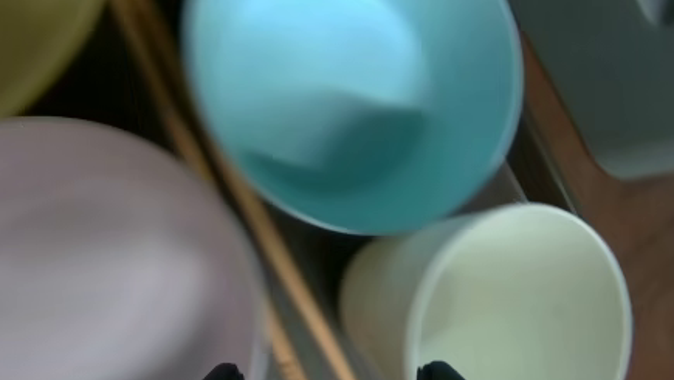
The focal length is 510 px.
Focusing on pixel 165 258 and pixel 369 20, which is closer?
pixel 165 258

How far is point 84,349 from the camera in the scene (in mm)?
170

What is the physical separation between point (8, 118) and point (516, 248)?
6.83 inches

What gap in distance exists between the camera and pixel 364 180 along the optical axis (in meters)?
0.21

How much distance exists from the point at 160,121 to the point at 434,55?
0.11 m

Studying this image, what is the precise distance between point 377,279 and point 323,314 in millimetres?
48

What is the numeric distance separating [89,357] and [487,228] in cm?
14.1

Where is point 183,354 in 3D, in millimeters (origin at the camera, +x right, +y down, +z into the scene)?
(-56, 60, 179)

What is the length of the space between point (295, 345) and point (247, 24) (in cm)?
12.9

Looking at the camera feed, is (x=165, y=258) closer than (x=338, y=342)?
Yes

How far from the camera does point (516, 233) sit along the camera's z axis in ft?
0.52

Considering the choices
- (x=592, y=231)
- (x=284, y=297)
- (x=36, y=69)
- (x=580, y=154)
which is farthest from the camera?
(x=580, y=154)

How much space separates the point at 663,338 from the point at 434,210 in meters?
0.19

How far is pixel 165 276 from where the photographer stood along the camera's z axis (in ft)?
0.58

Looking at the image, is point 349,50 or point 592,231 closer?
point 592,231

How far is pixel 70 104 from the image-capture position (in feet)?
0.59

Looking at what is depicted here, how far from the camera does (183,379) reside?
0.587 ft

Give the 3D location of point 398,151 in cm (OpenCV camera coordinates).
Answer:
(2.6, -1.6, 21.3)

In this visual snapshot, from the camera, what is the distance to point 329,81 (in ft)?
0.69

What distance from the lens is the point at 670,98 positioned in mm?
215

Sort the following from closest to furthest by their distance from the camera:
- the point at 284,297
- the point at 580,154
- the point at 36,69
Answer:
1. the point at 36,69
2. the point at 284,297
3. the point at 580,154

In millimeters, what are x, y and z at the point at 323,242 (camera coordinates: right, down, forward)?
(-6, 22, 208)

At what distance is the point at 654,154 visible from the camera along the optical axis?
236mm
